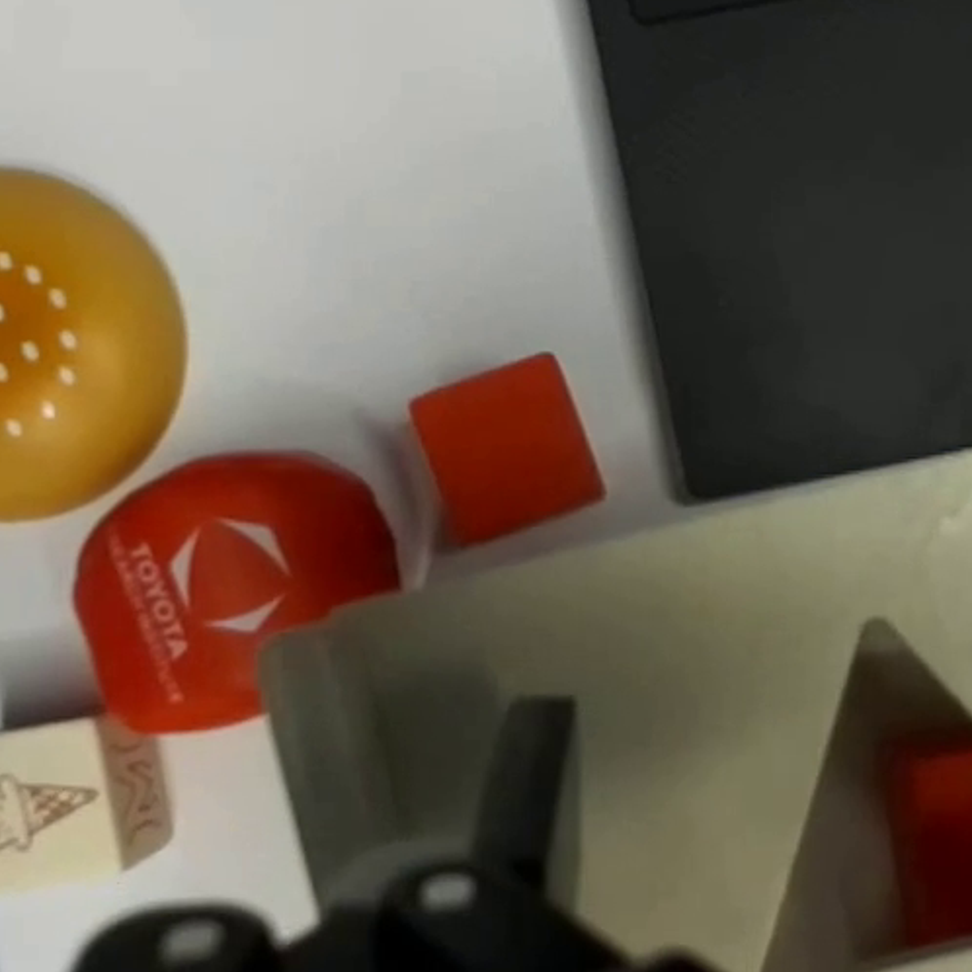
Q: How wide does the hand have to open to take the orange toy at pixel (500, 426)?
A: 4 centimetres
B: 3 centimetres
A: B
Q: What distance separates the orange toy at pixel (500, 426) from the camera?
A: 27 centimetres
B: 96 centimetres
C: 51 centimetres
A: A
